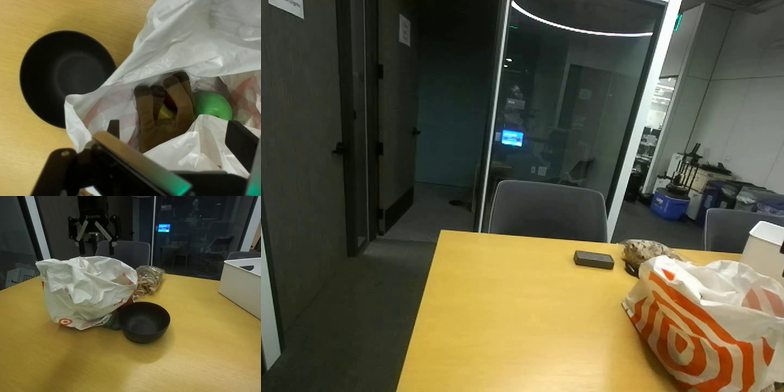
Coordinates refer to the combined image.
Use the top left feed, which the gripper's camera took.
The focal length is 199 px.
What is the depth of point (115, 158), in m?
0.095
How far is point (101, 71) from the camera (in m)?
0.401
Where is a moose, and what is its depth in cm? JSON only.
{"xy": [163, 129], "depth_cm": 34.0}
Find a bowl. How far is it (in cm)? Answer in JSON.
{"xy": [38, 71], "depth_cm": 37.6}
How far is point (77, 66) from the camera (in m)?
0.401
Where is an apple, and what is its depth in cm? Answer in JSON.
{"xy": [212, 105], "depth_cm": 34.4}
